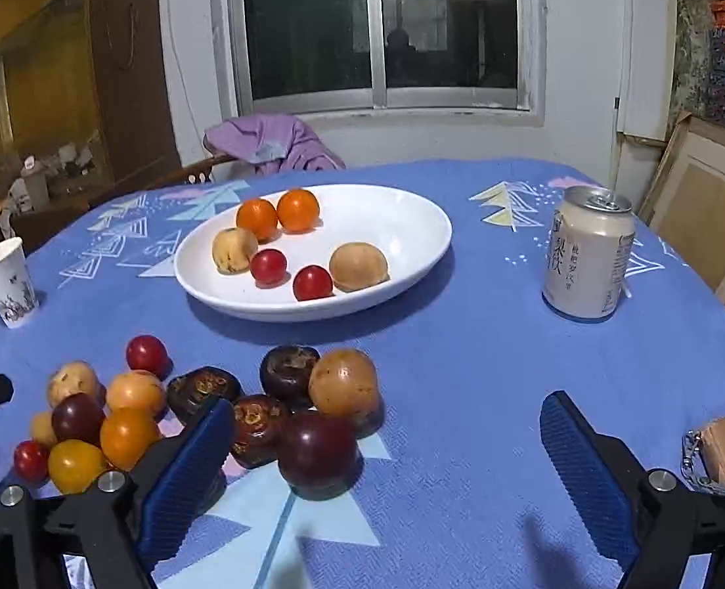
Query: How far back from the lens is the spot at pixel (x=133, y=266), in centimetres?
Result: About 42.4 cm.
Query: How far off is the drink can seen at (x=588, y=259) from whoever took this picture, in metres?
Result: About 0.248 m.
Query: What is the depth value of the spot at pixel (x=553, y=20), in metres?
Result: About 1.013 m.
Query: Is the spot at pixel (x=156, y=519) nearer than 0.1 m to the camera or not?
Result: Yes.
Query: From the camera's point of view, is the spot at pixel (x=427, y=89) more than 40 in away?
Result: Yes.
